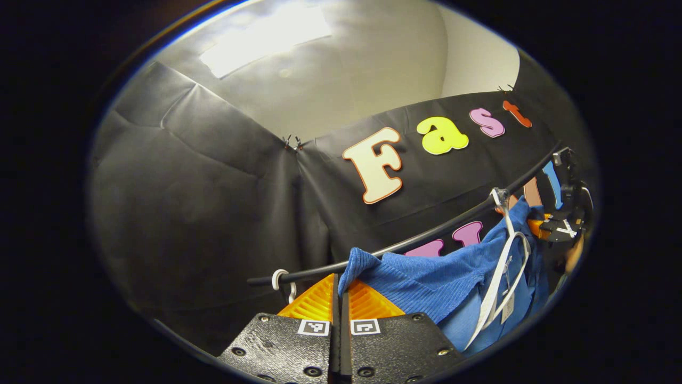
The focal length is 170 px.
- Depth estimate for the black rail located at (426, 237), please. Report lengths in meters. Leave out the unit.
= 0.185
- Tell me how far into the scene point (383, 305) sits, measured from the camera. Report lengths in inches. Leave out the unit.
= 3.3
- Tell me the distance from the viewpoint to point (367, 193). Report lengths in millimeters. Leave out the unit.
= 666
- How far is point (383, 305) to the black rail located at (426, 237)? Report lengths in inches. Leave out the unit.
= 5.1
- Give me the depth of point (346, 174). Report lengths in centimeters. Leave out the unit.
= 72.6
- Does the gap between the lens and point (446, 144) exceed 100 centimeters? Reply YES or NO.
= NO
